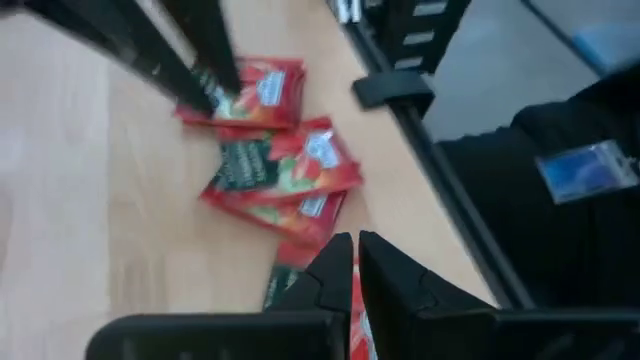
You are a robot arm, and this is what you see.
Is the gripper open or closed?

It is open.

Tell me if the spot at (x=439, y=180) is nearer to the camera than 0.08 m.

No.

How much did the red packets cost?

I can't tell the price of the packets from this photo.

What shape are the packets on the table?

Flat and roughly rectangular.

